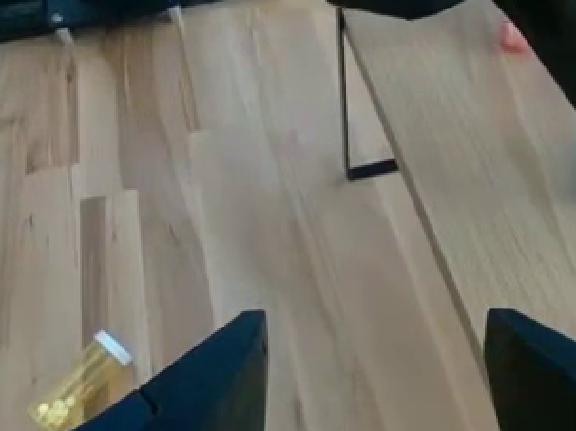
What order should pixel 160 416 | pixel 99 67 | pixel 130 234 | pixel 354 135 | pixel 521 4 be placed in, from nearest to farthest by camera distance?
1. pixel 160 416
2. pixel 521 4
3. pixel 130 234
4. pixel 354 135
5. pixel 99 67

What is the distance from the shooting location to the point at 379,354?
385 mm

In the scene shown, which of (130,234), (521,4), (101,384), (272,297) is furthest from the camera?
(130,234)

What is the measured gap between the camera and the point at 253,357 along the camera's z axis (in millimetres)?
89

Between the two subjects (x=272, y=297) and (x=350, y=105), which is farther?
(x=350, y=105)

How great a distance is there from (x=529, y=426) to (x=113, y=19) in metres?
0.586

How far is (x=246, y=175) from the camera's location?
482mm

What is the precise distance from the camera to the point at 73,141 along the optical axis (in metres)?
0.522

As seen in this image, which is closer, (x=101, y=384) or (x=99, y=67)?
(x=101, y=384)

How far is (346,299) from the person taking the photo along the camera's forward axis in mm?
410

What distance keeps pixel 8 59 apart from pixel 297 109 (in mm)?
285

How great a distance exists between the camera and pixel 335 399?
0.371m

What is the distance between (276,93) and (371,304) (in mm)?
217

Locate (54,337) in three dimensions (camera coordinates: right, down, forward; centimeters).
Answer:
(-15.4, 8.1, 41.5)

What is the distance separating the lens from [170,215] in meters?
0.466

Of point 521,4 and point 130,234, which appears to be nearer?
point 521,4

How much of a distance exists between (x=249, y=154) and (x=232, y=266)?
10.5 centimetres

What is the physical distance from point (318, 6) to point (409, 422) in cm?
40.7

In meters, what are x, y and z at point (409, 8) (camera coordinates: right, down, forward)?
(0.037, -0.062, 0.183)

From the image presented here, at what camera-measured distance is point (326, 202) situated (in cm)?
46.0

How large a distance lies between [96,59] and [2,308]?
0.256m

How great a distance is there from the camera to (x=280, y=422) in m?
0.366

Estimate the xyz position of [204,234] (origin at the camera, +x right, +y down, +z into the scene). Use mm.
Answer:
(-60, 14, 452)
